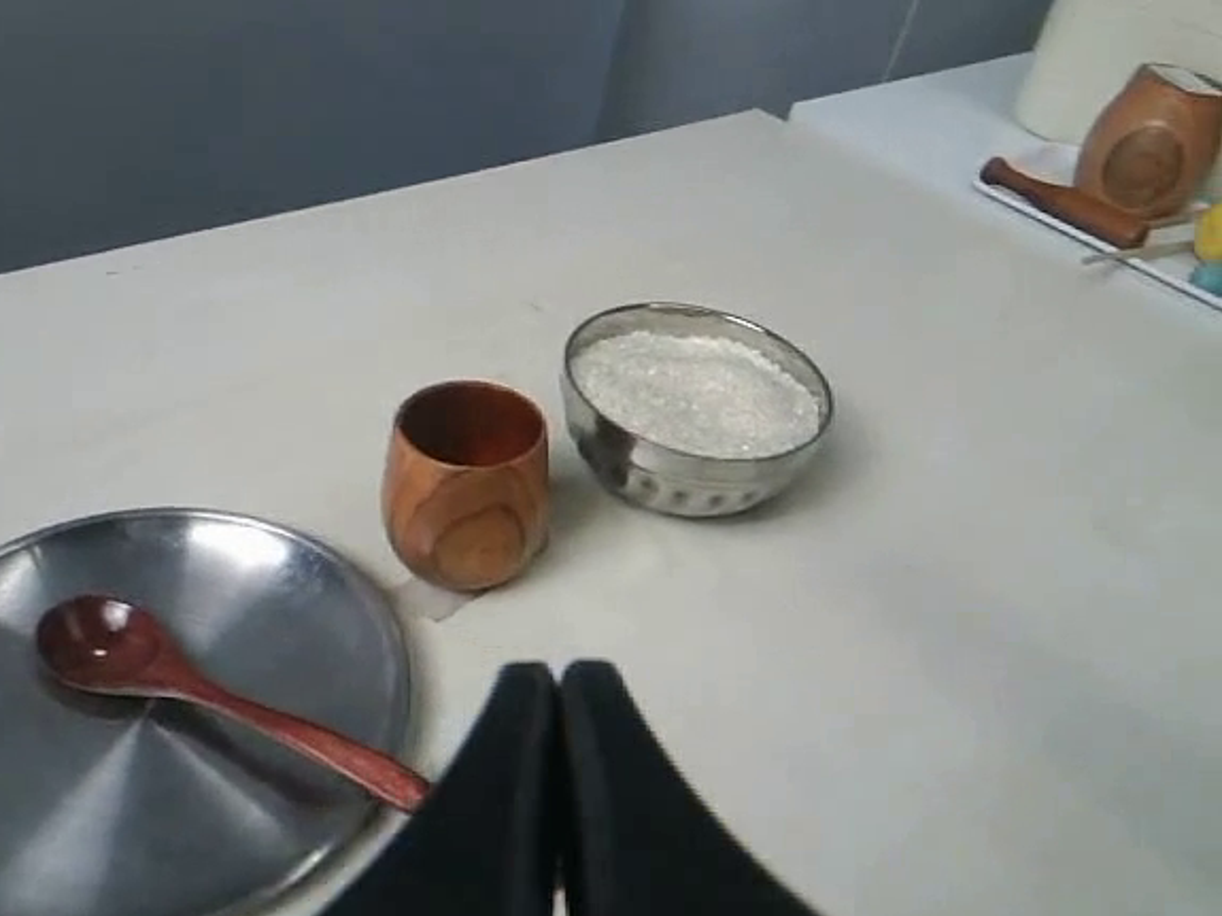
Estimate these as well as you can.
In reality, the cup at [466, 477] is 71 millimeters wide.
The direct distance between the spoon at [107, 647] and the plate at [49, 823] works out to 73 millimeters.
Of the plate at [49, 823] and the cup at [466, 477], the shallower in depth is the plate.
